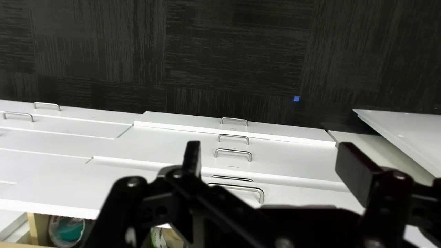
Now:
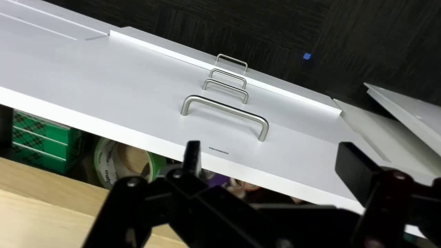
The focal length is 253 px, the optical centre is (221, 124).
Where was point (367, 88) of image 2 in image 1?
[356, 113]
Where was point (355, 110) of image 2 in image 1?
[349, 136]
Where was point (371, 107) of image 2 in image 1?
[364, 129]
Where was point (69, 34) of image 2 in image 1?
[106, 135]
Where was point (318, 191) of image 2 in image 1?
hidden
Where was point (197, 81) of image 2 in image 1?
[209, 150]
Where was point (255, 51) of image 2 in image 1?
[252, 104]
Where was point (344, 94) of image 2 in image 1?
[338, 122]
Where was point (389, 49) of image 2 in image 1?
[365, 77]
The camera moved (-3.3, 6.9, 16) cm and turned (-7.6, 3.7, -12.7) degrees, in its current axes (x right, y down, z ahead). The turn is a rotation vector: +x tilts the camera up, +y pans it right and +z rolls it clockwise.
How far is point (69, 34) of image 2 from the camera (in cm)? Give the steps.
In image 1: (106, 135)
Lens distortion: small
Corrected for the turn = (106, 135) rotated by (7.6, -3.7, 12.7) degrees = (89, 73)
Shift in y = 73 − 34 = 39 px
Pixels from centre = 73 − 124 = -51 px
Depth = (focal length × move down − pixels from centre × move ahead) ÷ shift = (253 × 6.9 − (-51) × 16) ÷ 39 = (1745.7 − (-816)) ÷ 39 = 2561.7 ÷ 39 = 65.7 cm
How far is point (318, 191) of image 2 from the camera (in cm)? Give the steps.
In image 1: hidden, so can't triangulate
Depth ≈ 25.9 cm
